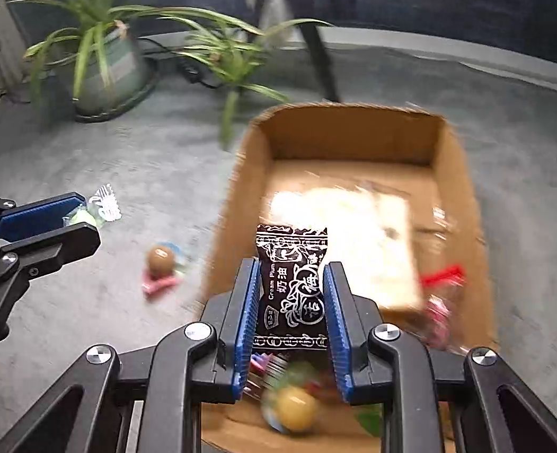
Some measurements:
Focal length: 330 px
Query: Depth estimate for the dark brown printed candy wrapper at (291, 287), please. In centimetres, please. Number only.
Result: 12
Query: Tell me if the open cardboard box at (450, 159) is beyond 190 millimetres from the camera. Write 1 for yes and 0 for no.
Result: 1
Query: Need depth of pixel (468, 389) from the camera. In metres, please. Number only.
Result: 0.06
